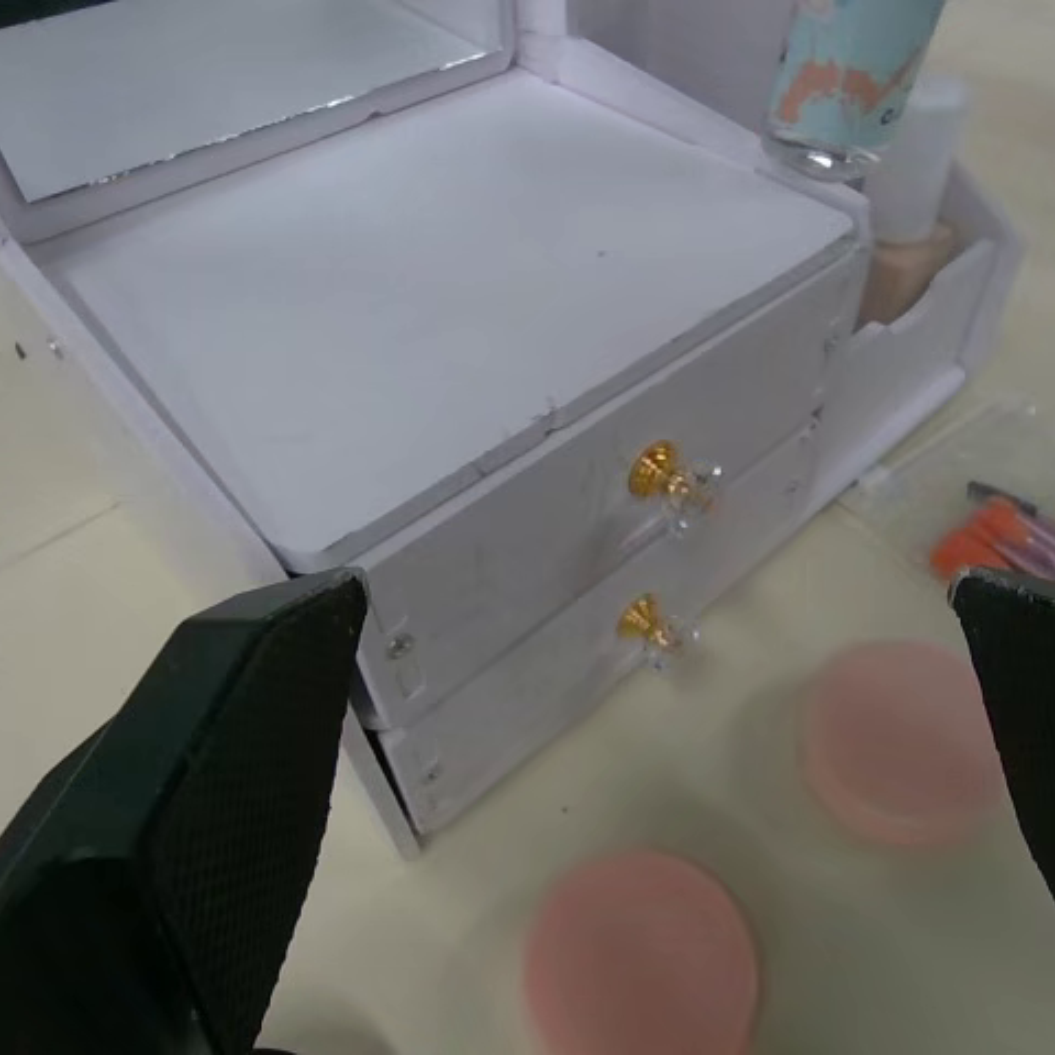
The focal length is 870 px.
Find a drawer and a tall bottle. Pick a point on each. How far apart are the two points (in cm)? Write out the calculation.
Drawer: at (557, 675), depth ≈ 21.6 cm
Tall bottle: at (853, 53), depth ≈ 19.6 cm
Gap across the image ≈ 16.1 cm
Depth gap = 21.6 − 19.6 = 2.0 cm
Total distance = √(gap across the image² + depth gap²) = √(16.1² + 2.0²) = 16.2 cm
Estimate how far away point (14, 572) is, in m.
0.293
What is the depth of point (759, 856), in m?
0.219
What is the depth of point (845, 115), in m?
0.207
